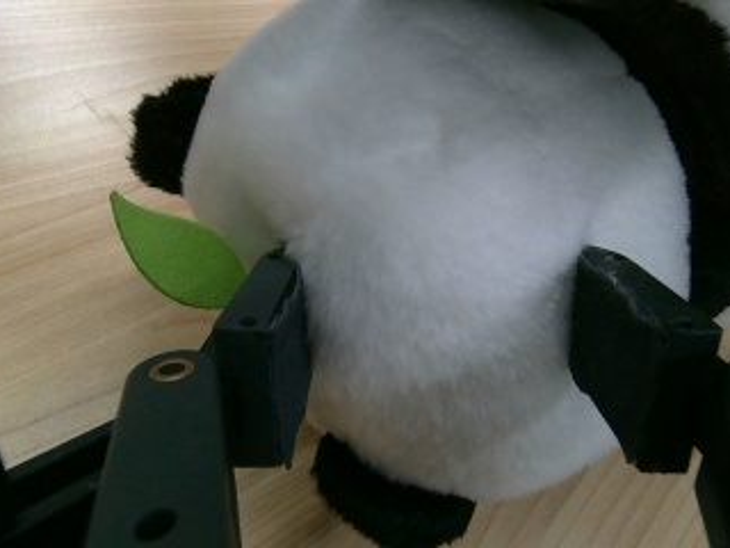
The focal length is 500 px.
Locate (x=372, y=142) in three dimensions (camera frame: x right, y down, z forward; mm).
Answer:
(2, -23, 88)

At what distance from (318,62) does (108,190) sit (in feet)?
0.411

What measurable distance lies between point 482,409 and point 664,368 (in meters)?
0.034

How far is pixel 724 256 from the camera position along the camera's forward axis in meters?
0.111

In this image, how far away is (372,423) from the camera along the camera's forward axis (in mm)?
93

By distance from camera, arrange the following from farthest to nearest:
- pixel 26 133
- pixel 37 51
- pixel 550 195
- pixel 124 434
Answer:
1. pixel 37 51
2. pixel 26 133
3. pixel 550 195
4. pixel 124 434

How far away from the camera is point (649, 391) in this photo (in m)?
0.066

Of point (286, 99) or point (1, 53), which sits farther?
point (1, 53)

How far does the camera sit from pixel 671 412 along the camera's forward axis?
2.54 inches

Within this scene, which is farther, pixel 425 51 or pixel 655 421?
pixel 425 51

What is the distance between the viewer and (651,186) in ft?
0.307

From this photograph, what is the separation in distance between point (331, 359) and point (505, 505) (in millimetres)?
100

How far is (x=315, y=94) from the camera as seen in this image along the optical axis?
91 mm

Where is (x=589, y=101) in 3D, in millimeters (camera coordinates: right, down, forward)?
(43, -33, 91)

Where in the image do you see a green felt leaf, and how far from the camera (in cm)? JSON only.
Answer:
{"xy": [179, 252], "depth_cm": 12.2}

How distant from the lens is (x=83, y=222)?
0.174m

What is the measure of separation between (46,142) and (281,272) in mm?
152

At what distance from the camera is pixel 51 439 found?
5.28 inches
